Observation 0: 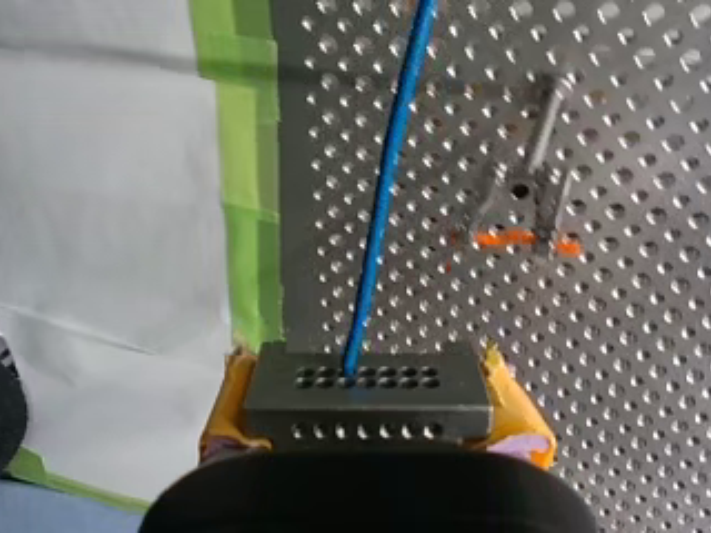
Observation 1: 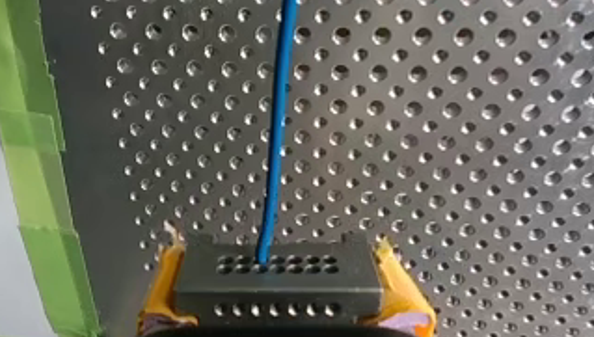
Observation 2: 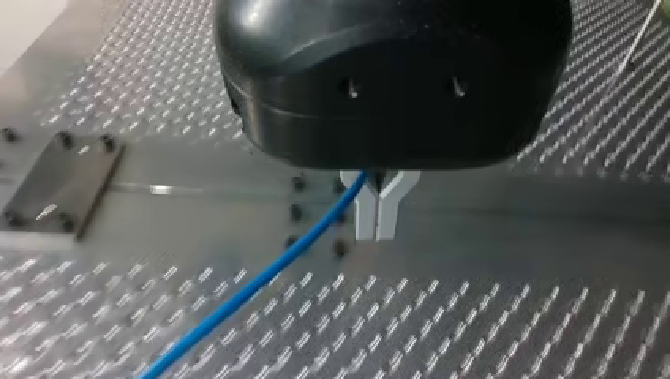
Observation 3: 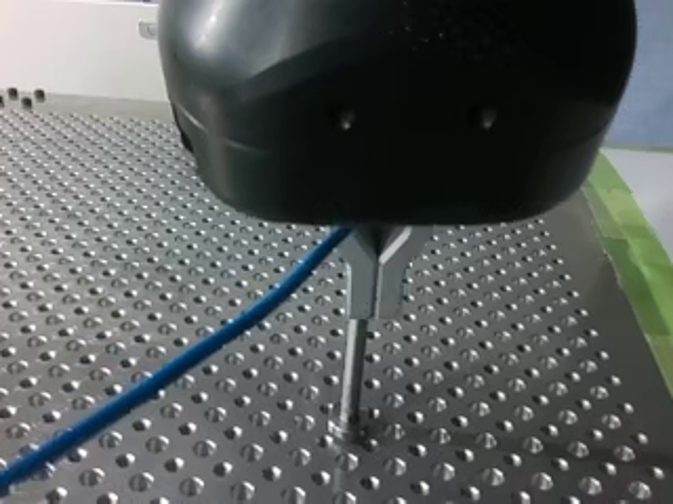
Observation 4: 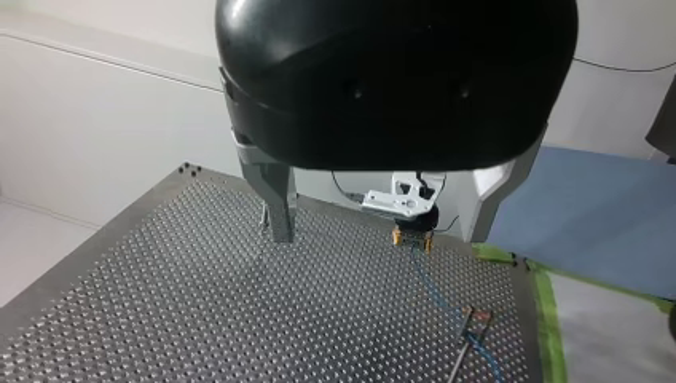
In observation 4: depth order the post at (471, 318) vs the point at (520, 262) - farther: the point at (520, 262)
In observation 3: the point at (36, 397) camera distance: 28.9 centimetres
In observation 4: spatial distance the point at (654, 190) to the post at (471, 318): 76.4 centimetres
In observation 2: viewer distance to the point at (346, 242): 31.7 centimetres
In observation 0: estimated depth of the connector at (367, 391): 11.5 centimetres
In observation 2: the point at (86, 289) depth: 26.9 centimetres
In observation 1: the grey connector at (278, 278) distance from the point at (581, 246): 29.2 centimetres
